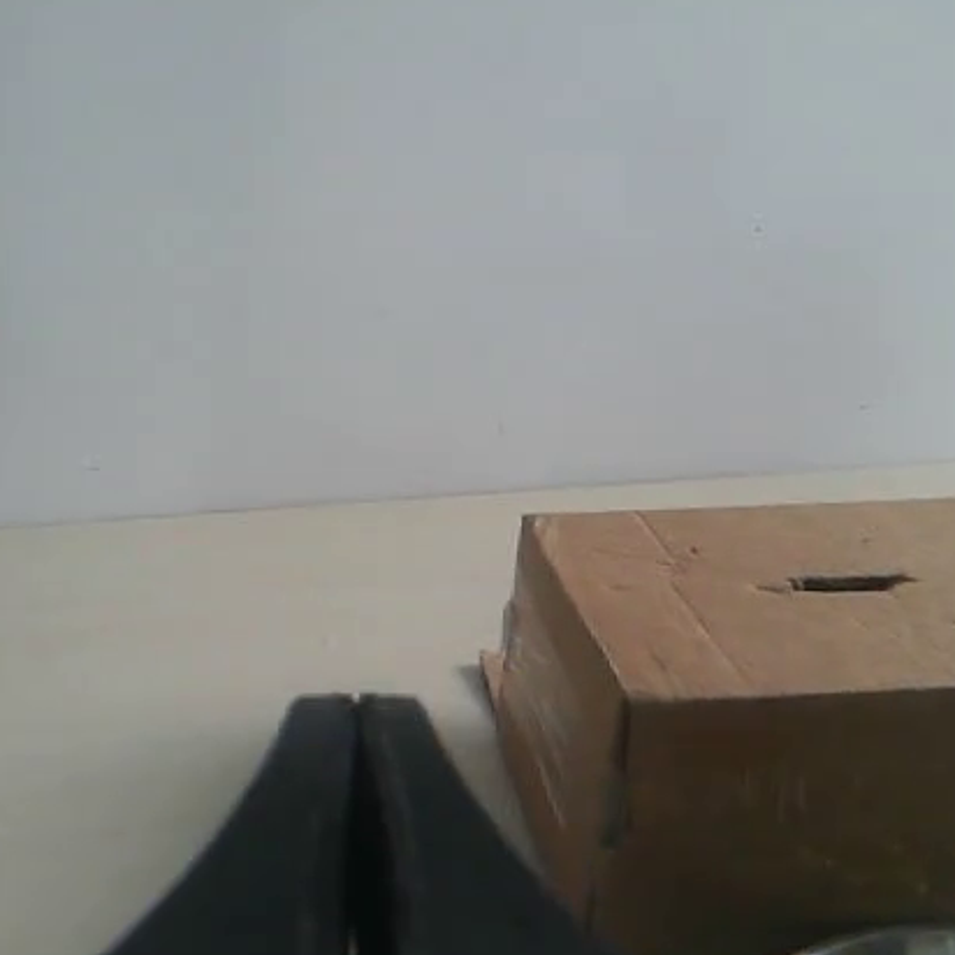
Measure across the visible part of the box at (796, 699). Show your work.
Actual size ≈ 16.4 cm
Opposite edges: (789, 506), (806, 943)
Apparent size = √((806 − 789)² + (943 − 506)²) = 437 px
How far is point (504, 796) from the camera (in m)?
0.46
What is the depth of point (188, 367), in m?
0.67
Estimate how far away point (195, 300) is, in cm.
65.5
